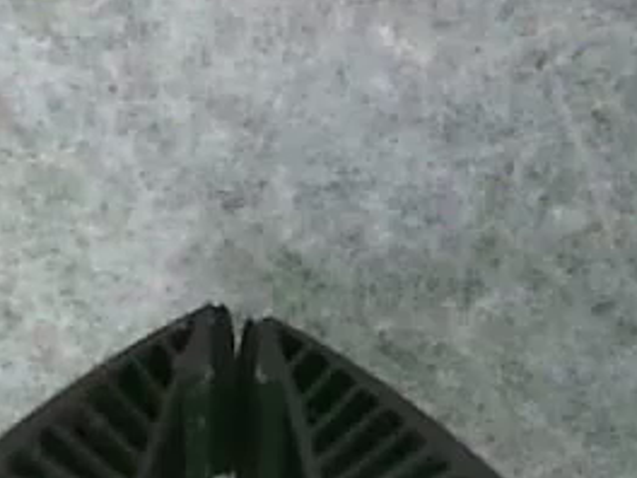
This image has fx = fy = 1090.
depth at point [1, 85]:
148 millimetres
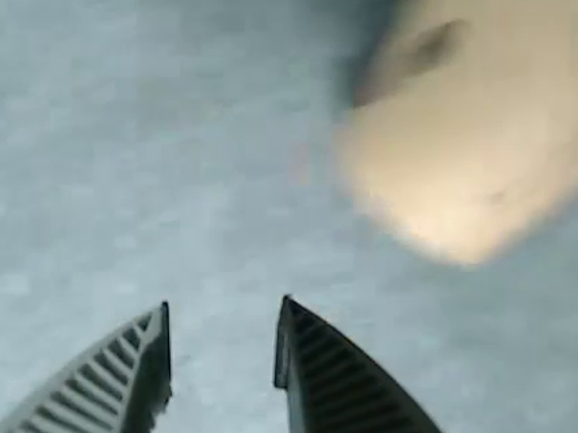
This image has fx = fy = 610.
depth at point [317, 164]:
200 millimetres
